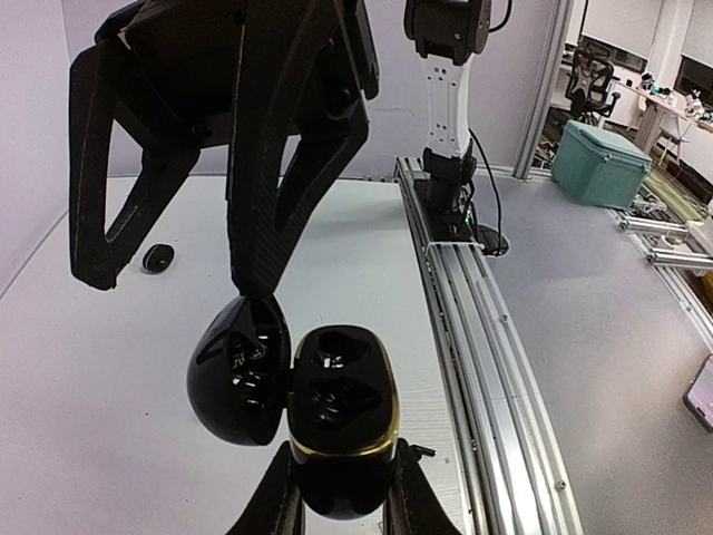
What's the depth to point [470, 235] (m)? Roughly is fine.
roughly 0.64 m
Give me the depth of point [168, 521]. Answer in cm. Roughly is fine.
roughly 28 cm
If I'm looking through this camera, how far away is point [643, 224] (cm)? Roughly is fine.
roughly 72 cm
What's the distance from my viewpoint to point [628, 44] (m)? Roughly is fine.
roughly 3.37 m
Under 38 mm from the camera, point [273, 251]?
nope
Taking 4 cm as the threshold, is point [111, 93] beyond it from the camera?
yep
